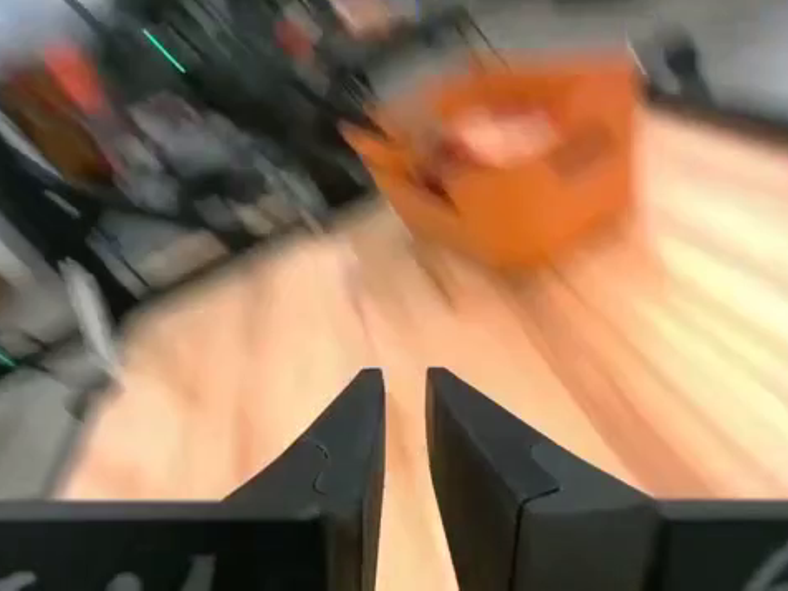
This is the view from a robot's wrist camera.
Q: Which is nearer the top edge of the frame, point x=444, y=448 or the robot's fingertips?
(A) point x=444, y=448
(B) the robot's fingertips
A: (B)
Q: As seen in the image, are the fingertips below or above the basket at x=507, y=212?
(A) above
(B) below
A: (B)
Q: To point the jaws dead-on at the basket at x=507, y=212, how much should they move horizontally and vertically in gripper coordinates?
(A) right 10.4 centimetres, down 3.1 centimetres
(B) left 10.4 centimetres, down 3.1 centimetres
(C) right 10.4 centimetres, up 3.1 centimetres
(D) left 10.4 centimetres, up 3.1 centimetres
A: (A)
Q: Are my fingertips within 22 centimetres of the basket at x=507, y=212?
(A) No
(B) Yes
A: (A)
